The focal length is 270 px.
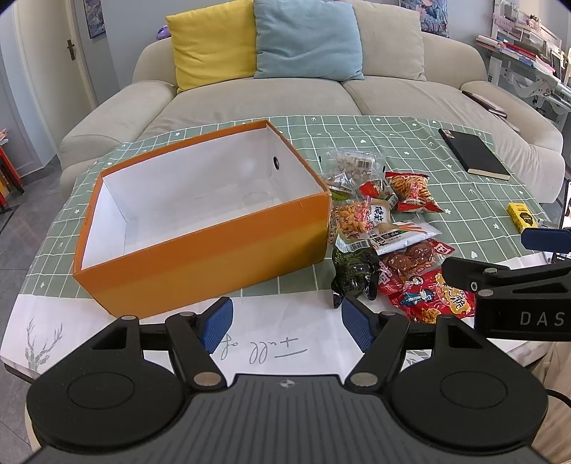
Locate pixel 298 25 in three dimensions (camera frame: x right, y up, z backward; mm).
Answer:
(50, 860, -819)

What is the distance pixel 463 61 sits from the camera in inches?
39.03

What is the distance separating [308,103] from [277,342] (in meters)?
0.71

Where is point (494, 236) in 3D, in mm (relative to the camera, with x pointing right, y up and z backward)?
(371, 6, -371)

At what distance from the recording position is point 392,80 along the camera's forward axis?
927 millimetres

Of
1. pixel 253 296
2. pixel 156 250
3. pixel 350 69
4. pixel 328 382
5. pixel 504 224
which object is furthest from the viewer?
pixel 350 69

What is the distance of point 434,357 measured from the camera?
0.209 feet

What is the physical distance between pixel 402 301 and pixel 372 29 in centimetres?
117.8

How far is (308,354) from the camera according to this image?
276mm

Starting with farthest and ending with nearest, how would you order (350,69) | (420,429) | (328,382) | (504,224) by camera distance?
(350,69) → (504,224) → (328,382) → (420,429)

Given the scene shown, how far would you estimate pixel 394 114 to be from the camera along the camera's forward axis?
0.70 metres

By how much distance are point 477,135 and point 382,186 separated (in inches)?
23.29

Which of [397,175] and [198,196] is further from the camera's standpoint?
[198,196]

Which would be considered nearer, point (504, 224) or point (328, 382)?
point (328, 382)

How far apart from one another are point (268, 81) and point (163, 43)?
65.8 centimetres

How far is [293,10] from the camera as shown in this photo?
789mm

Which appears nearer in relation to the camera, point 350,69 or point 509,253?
point 509,253

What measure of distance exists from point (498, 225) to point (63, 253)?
0.84 metres

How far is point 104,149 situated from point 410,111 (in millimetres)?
990

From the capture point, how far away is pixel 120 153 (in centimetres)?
63.6

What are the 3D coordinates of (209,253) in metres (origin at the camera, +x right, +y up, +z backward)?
(-0.080, -0.015, -0.269)

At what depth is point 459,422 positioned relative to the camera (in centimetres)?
3.9

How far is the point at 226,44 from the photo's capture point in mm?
893
